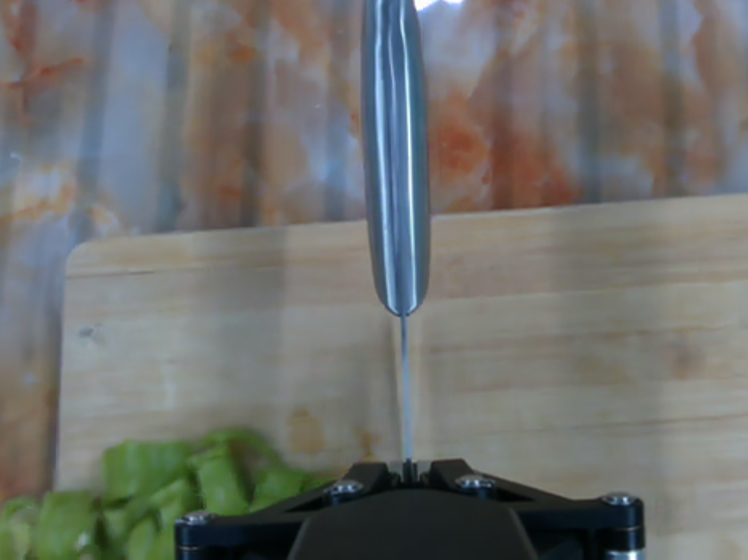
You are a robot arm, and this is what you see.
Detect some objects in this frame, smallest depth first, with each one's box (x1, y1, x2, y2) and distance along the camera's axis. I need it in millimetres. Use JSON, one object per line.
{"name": "green vegetable piece", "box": [189, 446, 250, 515], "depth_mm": 284}
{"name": "green vegetable piece", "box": [250, 467, 306, 512], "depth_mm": 287}
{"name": "green vegetable piece", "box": [34, 491, 101, 560], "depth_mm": 288}
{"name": "green vegetable piece", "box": [151, 477, 200, 530], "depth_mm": 288}
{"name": "green vegetable piece", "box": [101, 498, 151, 555], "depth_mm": 289}
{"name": "green vegetable piece", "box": [103, 442, 192, 502], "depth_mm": 290}
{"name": "green vegetable piece", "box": [200, 429, 282, 466], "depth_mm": 296}

